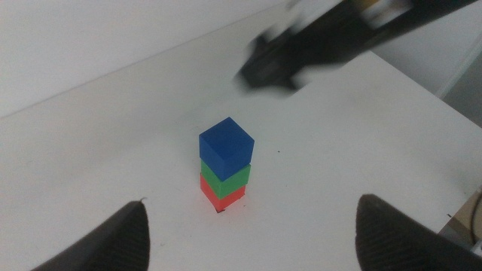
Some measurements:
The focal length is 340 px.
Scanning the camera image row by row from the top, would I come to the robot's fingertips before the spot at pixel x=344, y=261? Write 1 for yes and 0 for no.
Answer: 1.
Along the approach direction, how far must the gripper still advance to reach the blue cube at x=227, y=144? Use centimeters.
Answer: Close to 29.0 cm.
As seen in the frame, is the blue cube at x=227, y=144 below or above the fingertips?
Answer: In the frame, the blue cube at x=227, y=144 is above the fingertips.
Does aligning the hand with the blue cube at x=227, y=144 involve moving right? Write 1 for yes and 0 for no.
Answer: 0
